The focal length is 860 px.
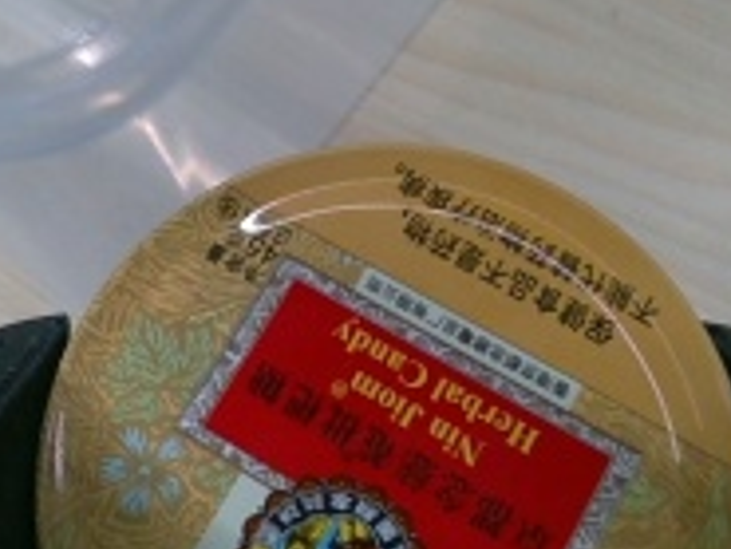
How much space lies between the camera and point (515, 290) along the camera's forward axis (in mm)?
83

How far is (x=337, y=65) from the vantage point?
239mm

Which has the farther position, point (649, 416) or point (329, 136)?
point (329, 136)

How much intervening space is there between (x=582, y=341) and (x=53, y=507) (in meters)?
0.052

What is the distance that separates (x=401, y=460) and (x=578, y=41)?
0.639ft

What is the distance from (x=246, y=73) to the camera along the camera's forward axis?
23.6 centimetres

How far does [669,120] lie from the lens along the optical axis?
23.8cm

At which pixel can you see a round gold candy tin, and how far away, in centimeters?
(401, 464), 7.8 centimeters

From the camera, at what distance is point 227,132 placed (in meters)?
0.228

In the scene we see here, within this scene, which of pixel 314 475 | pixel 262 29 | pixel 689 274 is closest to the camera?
pixel 314 475

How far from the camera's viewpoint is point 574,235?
0.085m

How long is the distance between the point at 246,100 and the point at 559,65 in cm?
8.6

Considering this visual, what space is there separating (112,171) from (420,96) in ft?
0.279

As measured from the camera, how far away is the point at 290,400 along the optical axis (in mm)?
79

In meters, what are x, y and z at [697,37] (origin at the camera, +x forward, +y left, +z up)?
(0.249, -0.091, 0.066)

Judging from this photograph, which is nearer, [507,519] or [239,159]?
[507,519]

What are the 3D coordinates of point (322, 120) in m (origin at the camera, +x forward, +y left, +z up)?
(0.231, 0.012, 0.041)

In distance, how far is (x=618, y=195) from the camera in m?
0.228
